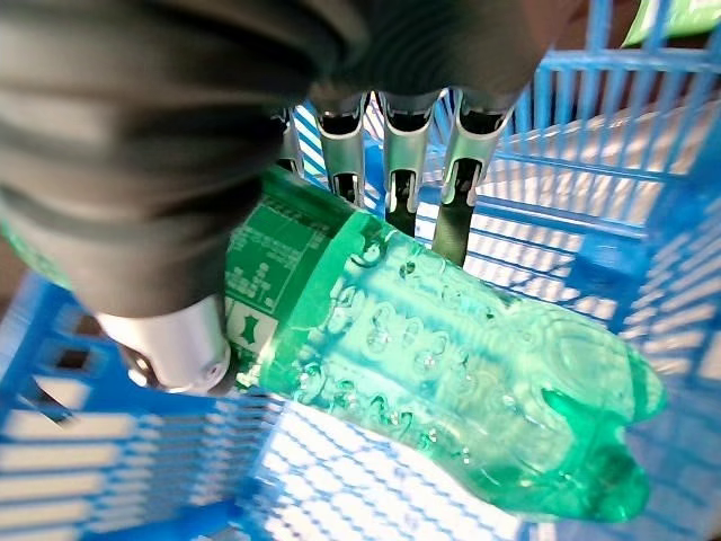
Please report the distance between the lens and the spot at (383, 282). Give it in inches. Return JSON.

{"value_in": 4.1}

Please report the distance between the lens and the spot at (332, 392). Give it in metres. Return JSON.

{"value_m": 0.103}

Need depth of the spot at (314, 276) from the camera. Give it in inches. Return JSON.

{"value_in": 3.9}

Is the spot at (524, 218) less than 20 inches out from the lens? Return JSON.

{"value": true}

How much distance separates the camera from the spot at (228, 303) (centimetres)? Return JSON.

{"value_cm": 9.8}

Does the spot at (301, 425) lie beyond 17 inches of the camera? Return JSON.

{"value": false}

